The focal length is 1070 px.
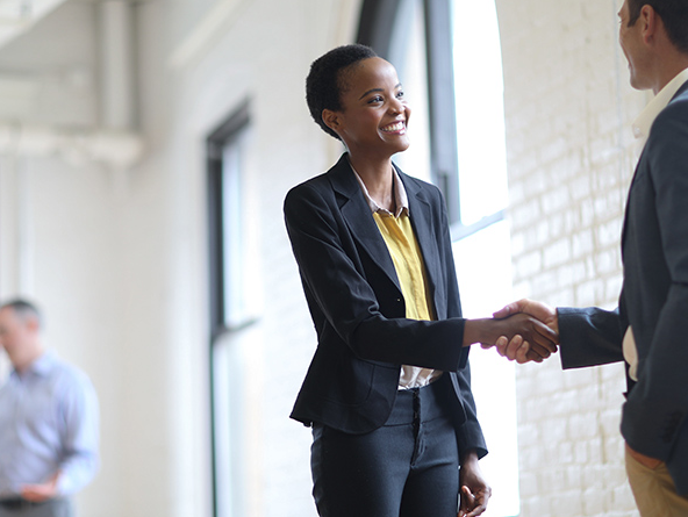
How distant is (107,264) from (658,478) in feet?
22.3

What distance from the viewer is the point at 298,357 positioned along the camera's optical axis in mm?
5524

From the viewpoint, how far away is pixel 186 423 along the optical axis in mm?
7202

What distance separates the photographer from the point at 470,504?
224 centimetres

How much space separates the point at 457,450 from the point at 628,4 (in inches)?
37.0

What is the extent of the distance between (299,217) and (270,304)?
3.76 meters

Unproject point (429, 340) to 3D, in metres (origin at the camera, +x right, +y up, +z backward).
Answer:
(0.16, -0.16, -2.05)

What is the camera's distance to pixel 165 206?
7698 mm

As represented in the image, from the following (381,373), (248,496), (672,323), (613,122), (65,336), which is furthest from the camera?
(65,336)

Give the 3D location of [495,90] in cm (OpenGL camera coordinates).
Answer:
(62, 69, -439)

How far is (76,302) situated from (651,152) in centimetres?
672

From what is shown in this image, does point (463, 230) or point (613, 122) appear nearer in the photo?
point (613, 122)

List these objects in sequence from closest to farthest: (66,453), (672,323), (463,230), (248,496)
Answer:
1. (672,323)
2. (463,230)
3. (66,453)
4. (248,496)

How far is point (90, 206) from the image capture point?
8.13 meters

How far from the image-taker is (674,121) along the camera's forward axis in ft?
5.63

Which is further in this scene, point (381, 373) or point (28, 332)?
point (28, 332)

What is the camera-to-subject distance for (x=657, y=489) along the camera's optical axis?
1717mm

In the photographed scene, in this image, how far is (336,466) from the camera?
2.04m

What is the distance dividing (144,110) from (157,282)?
137cm

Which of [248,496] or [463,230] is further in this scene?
[248,496]

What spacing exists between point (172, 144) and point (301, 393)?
19.1 feet

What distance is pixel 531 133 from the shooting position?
12.3 feet

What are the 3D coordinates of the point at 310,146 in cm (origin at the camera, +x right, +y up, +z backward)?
(-17, 57, -546)
